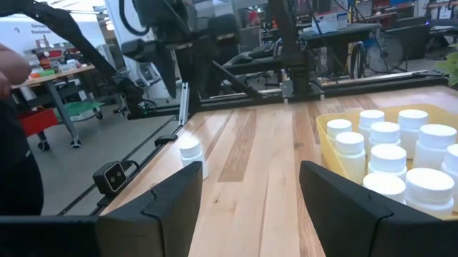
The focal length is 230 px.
The side offset from the fingertips to the pill bottle at x=430, y=185 works out to 17.5 cm right.
To be aimed dead at the pill bottle at x=430, y=185, I should move in my camera view down.
From the fingertips, the distance to the cap at x=436, y=135 comes to 30.1 cm.
The approach-axis offset between the TCP and the pill bottle at x=430, y=185 is 8.7 cm.
